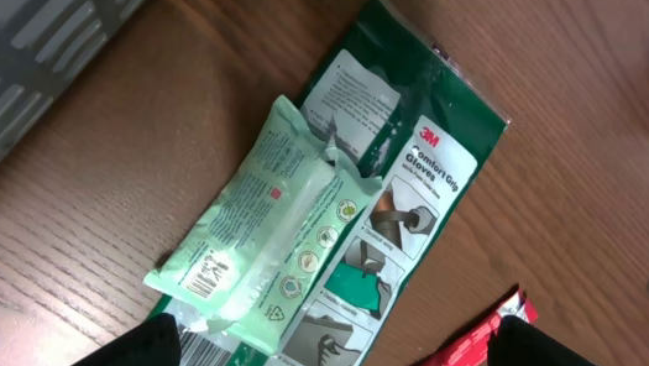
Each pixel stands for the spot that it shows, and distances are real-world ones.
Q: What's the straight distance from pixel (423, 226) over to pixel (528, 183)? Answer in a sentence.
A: The distance of pixel (423, 226) from pixel (528, 183) is about 10.9 centimetres.
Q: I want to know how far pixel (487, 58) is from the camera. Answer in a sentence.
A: From the viewpoint of this photo, pixel (487, 58) is 30.3 centimetres away.
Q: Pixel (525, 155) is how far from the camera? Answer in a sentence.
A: From the lens, pixel (525, 155) is about 31.7 centimetres away.
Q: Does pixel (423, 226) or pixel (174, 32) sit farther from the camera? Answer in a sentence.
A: Between pixel (423, 226) and pixel (174, 32), the object deeper in the scene is pixel (423, 226).
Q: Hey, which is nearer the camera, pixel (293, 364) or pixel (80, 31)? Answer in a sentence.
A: Comparing how far pixel (293, 364) and pixel (80, 31) are from the camera, the nearer is pixel (80, 31).
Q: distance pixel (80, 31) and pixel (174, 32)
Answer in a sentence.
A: The distance of pixel (80, 31) from pixel (174, 32) is about 8.1 centimetres.
